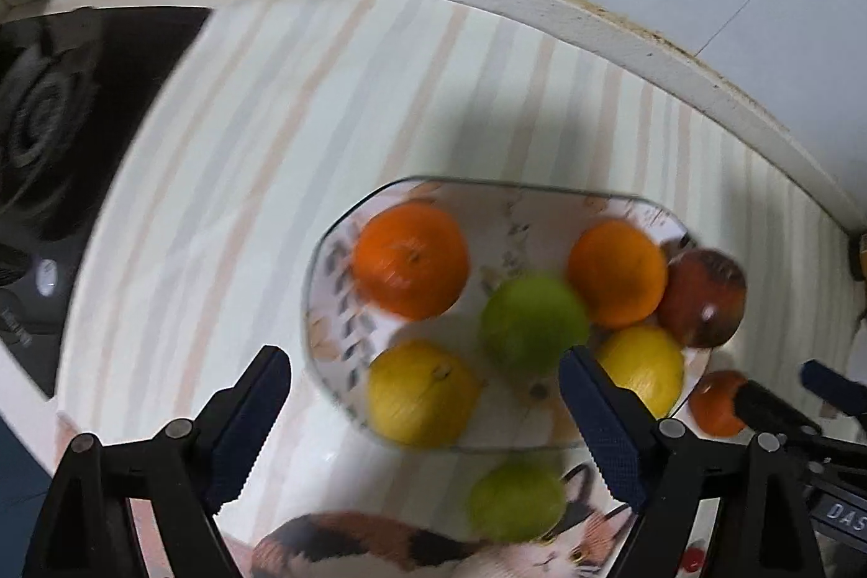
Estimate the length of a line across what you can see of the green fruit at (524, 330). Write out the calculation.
Physical size ≈ 5.7 cm
Opposite edges: (490, 362), (571, 289)
Size in pixels = √((571 - 490)² + (362 - 289)²) = 109 px
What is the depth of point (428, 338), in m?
0.223
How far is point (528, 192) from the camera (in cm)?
22.4
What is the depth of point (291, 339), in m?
0.226
